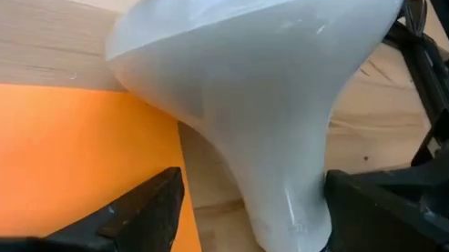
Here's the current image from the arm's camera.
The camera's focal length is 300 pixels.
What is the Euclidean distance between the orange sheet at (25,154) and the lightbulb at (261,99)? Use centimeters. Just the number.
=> 6.8
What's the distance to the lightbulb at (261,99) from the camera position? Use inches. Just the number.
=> 3.2
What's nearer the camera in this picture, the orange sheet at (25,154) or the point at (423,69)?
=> orange sheet at (25,154)
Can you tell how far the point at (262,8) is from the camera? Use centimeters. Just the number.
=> 6.6
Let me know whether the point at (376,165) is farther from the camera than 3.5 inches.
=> Yes.
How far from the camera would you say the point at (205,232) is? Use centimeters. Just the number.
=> 11.0
